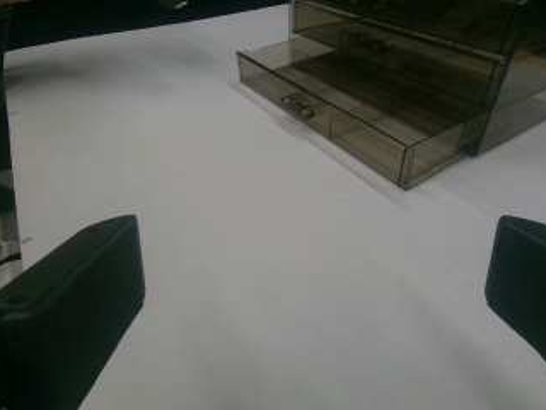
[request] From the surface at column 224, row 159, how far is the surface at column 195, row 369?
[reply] 15.8 cm
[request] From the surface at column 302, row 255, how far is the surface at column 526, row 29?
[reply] 18.7 cm
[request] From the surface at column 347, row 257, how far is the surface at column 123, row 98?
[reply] 27.8 cm
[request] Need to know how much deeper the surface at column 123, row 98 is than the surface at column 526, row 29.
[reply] 14.3 cm
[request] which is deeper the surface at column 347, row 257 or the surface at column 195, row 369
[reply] the surface at column 347, row 257
